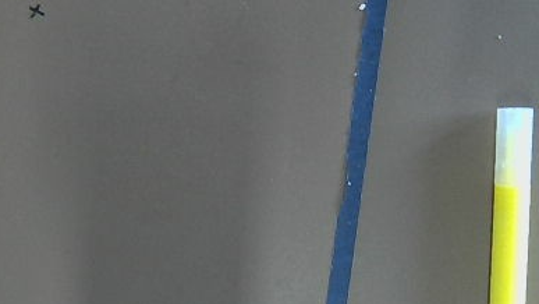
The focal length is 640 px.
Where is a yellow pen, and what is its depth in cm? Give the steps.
Position in the image: (516, 122)
Edges: (492, 248), (527, 250)
Apparent span = sqrt((527 - 492)^2 + (250 - 248)^2) = 35 px
Real span ≈ 1.5 cm
Depth = focal length * real span / apparent span = 640 * 1.5 / 35 = 27.4 cm
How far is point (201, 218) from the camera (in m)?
0.32
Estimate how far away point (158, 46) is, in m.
0.31
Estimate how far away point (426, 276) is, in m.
0.31
